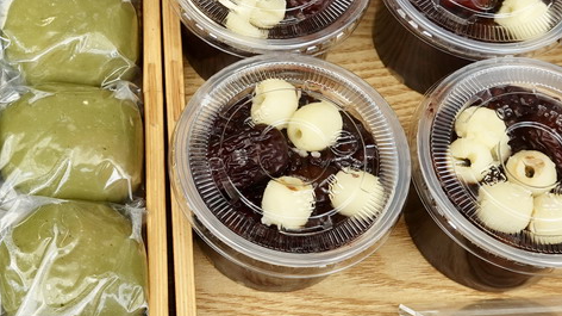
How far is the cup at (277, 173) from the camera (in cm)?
34.7
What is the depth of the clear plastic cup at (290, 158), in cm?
34.7
